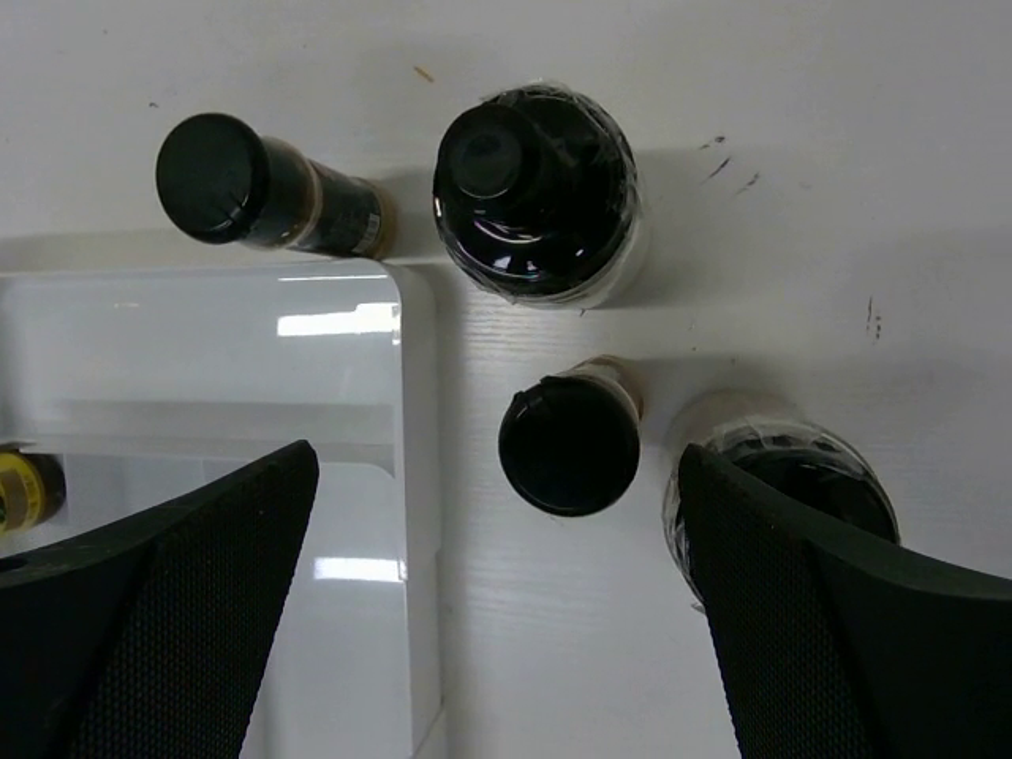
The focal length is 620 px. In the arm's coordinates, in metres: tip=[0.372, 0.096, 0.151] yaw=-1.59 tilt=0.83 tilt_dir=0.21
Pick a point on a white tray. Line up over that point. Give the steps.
White tray: pixel (160, 380)
Where the gripper would land: (526, 433)
Offset right in the picture ≈ -0.223 m
Offset up in the picture ≈ 0.003 m
Picture right, in the arm's axes = (cos(yaw), sin(yaw)) = (cos(-1.59), sin(-1.59)) = (-0.019, -1.000)
Picture up, in the arm's axes = (-sin(yaw), cos(yaw)) = (1.000, -0.019)
Move = offset right · picture right + offset up · picture up = -0.223 · (-0.019, -1.000) + 0.003 · (1.000, -0.019) = (0.007, 0.223) m
Target = tip + move = (0.372, 0.096) + (0.007, 0.223) = (0.379, 0.319) m
Distance to move = √(0.007² + 0.223²) = 0.223 m
Already lined up (within 0.02 m)? 0.223 ≥ 0.02, so no
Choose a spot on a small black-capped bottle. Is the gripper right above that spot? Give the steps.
Small black-capped bottle: pixel (233, 185)
Where the gripper would land: (526, 433)
Offset right in the picture ≈ -0.094 m
Offset up in the picture ≈ 0.075 m
Picture right, in the arm's axes = (cos(yaw), sin(yaw)) = (cos(-1.59), sin(-1.59)) = (-0.019, -1.000)
Picture up, in the arm's axes = (-sin(yaw), cos(yaw)) = (1.000, -0.019)
Move = offset right · picture right + offset up · picture up = -0.094 · (-0.019, -1.000) + 0.075 · (1.000, -0.019) = (0.077, 0.093) m
Target = tip + move = (0.372, 0.096) + (0.077, 0.093) = (0.449, 0.189) m
Distance to move = √(0.077² + 0.093²) = 0.121 m
Lined up (within 0.02 m)? 0.121 ≥ 0.02, so no
